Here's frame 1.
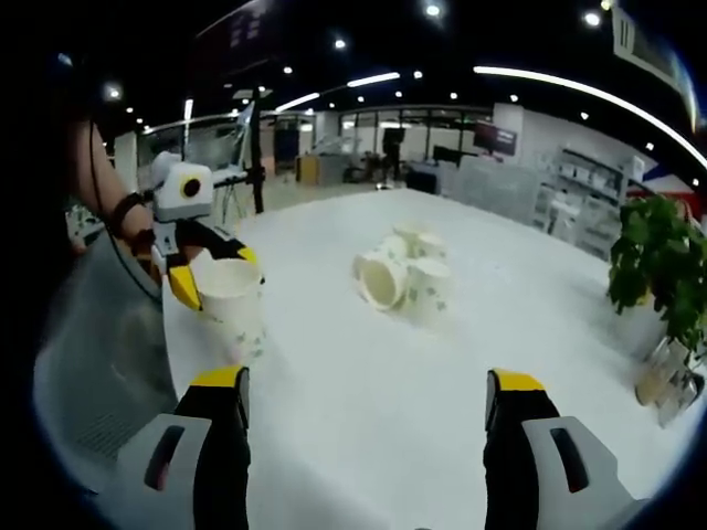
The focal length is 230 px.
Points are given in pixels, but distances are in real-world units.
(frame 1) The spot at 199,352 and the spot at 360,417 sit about two hundred fourteen millimetres from each other.
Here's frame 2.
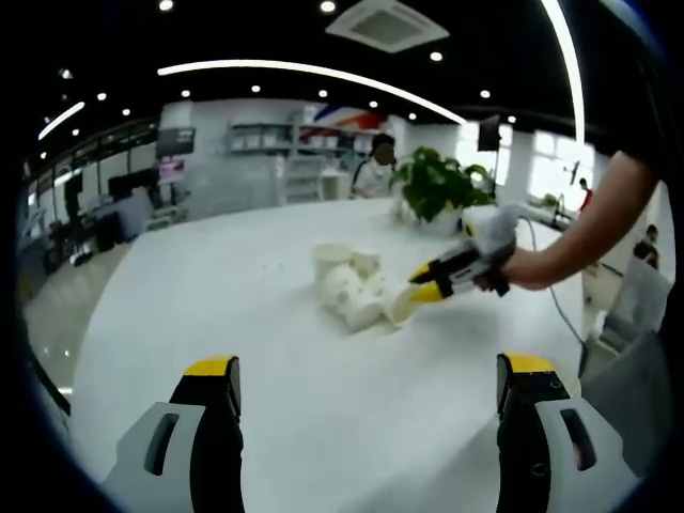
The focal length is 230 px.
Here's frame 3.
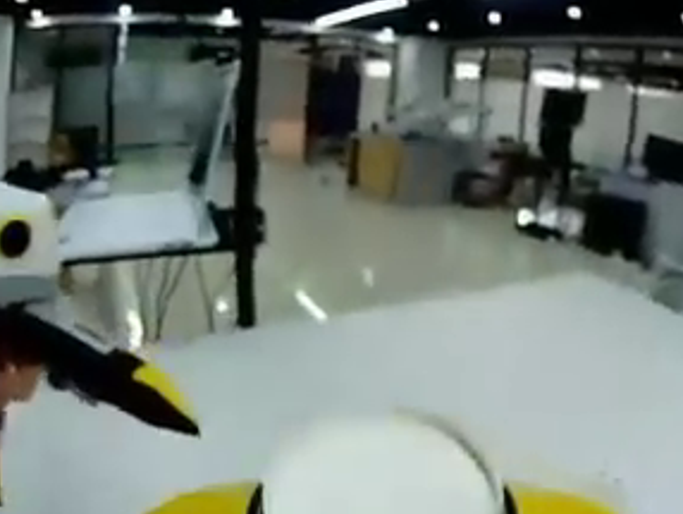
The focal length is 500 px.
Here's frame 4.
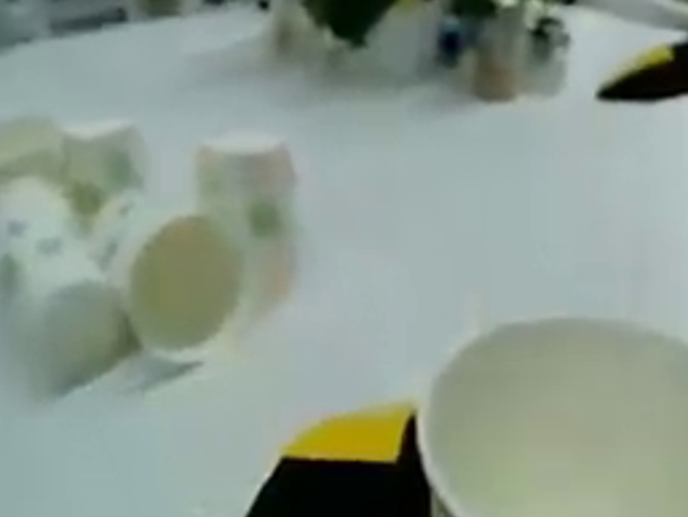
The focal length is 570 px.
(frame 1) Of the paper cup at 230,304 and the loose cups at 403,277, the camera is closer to the paper cup.
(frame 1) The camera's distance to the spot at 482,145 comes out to two thousand three hundred fifty-two millimetres.
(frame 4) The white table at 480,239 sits three hundred seventy-two millimetres from the camera.
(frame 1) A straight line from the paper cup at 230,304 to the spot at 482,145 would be three thousand one hundred seven millimetres long.
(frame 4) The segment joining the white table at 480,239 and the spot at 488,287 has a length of fifty-seven millimetres.
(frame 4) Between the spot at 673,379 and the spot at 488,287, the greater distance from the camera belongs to the spot at 488,287.
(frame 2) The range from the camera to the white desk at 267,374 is two hundred thirty-six millimetres.
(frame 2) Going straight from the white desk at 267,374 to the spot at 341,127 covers five thousand seven hundred four millimetres.
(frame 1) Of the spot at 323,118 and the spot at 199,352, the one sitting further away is the spot at 323,118.
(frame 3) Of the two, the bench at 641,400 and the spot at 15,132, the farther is the spot at 15,132.
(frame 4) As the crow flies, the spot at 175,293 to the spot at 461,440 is one hundred eighty-six millimetres.
